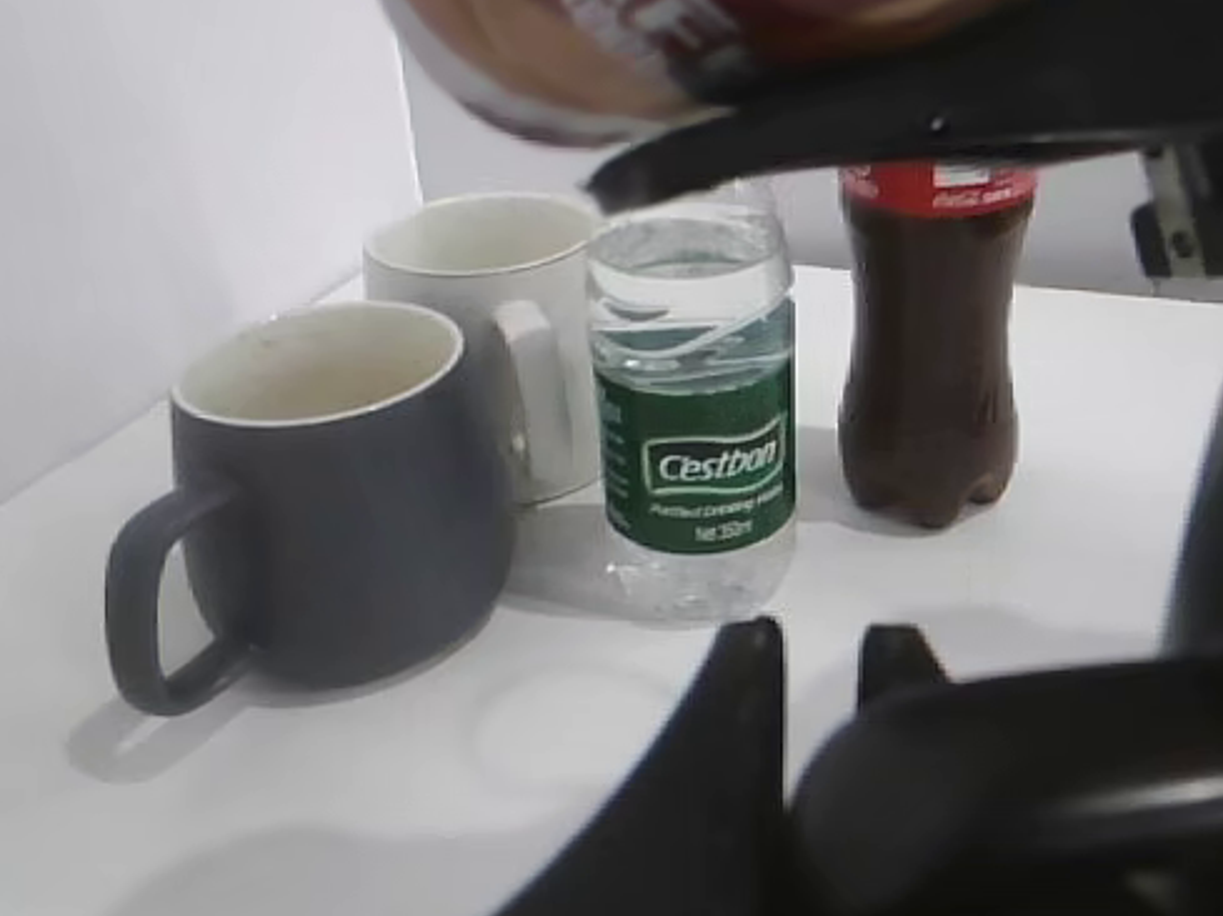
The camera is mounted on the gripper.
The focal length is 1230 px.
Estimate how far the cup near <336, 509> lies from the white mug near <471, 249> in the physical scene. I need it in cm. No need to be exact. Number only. 15
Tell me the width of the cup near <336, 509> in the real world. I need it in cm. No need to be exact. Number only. 10
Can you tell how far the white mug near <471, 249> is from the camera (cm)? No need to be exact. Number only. 45
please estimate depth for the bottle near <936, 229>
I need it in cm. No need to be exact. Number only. 37
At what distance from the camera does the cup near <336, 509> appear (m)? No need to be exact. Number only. 0.32
